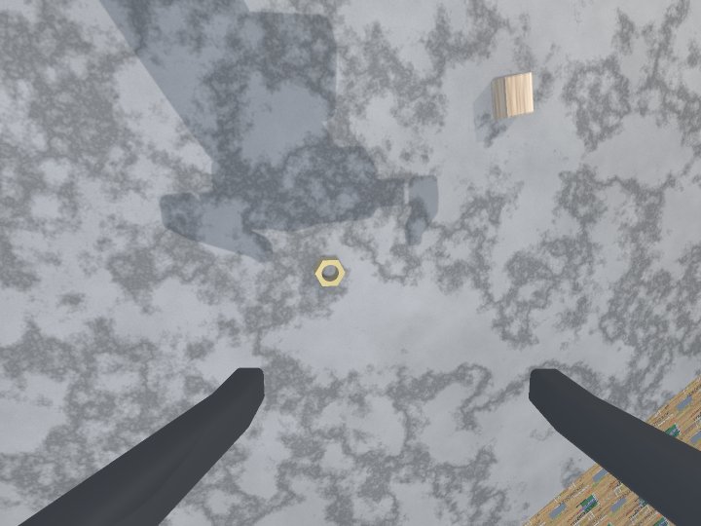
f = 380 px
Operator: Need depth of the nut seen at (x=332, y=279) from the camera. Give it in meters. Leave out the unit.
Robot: 0.235
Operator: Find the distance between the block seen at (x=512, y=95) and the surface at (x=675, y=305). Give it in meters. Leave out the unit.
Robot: 0.246
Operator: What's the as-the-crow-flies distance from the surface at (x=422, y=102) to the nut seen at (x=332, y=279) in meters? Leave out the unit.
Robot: 0.118
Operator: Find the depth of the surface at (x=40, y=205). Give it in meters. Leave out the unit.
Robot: 0.191
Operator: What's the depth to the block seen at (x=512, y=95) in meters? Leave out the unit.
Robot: 0.226
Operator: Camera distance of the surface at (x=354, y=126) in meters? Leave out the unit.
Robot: 0.221
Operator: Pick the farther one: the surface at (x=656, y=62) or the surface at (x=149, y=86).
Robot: surface at (x=656, y=62)
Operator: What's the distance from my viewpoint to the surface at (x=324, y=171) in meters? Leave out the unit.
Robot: 0.223
